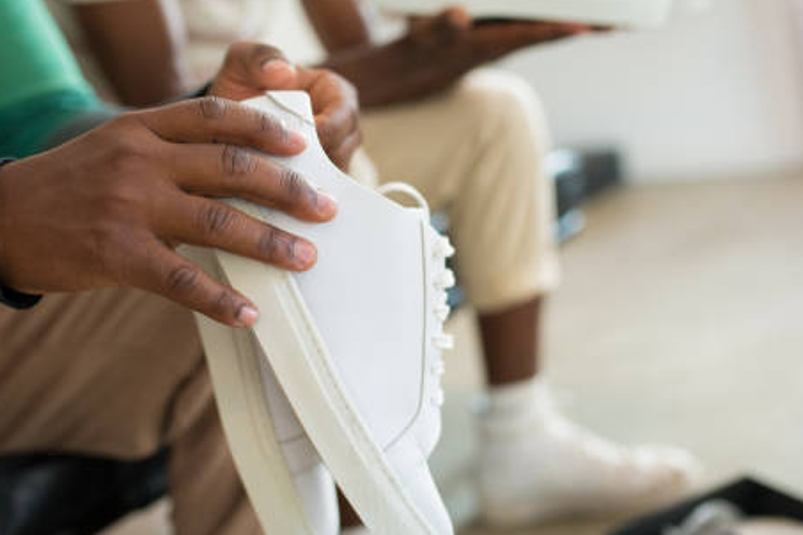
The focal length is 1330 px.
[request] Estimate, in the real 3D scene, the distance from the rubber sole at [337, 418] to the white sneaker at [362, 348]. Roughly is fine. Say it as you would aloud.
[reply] five centimetres
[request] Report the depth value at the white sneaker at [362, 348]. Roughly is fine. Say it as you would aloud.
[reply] seventy-seven centimetres
